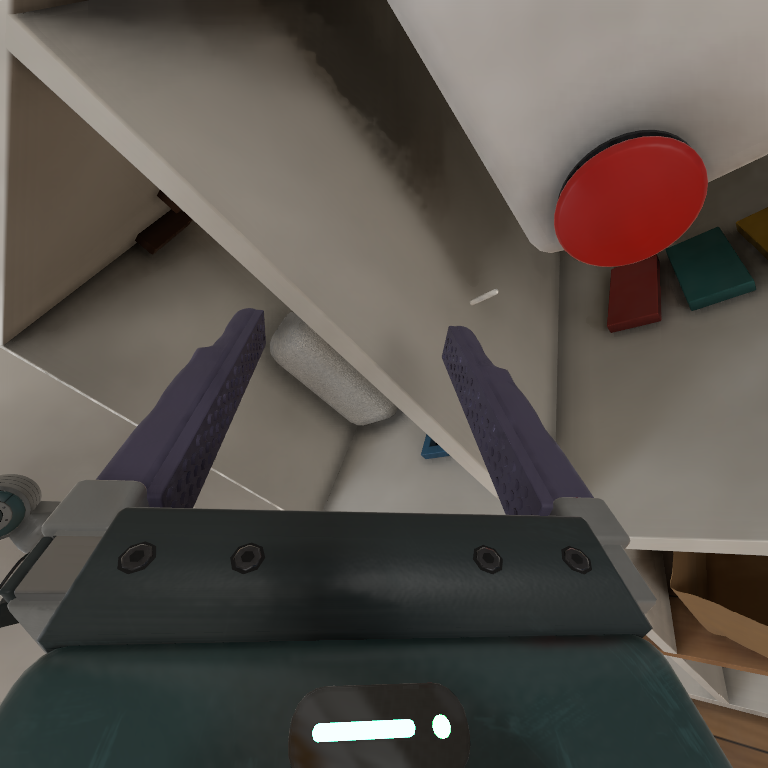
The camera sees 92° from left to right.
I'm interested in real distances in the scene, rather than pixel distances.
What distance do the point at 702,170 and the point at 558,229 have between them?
0.202ft

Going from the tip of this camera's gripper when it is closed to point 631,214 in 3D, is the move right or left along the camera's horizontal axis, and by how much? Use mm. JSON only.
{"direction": "right", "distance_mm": 136}

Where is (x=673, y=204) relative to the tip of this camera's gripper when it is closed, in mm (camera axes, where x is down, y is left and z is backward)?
(-64, -151, -10)

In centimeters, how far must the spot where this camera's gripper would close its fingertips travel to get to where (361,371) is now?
11.0

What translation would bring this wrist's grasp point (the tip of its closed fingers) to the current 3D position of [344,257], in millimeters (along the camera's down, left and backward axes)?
(-71, 17, -103)

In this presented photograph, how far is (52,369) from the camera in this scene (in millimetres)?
485

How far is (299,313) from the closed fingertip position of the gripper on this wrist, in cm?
9.5

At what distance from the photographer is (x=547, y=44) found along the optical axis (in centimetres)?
17.2

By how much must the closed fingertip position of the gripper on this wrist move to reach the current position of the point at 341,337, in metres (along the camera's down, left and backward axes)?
(-0.010, 0.017, -0.086)

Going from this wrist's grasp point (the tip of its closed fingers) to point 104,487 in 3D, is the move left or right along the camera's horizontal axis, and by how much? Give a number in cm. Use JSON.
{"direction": "left", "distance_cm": 4.1}

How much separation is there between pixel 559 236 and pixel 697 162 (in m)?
0.06

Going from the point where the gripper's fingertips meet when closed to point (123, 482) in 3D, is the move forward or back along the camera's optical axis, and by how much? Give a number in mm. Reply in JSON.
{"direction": "back", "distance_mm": 95}

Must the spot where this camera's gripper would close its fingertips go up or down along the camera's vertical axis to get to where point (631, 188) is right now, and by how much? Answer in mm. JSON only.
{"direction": "up", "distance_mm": 71}

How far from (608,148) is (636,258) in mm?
61

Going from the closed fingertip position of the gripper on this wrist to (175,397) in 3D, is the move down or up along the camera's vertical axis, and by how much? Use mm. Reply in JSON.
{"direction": "down", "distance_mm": 26}

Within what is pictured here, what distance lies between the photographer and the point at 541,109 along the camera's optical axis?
0.19 metres

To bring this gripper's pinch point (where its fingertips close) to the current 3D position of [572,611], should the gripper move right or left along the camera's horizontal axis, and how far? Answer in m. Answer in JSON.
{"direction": "right", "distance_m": 0.039}

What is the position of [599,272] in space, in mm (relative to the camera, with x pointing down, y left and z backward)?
(-187, -362, -615)

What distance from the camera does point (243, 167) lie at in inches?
8.81

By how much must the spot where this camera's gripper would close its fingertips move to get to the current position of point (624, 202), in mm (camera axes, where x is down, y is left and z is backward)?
(-67, -131, -15)
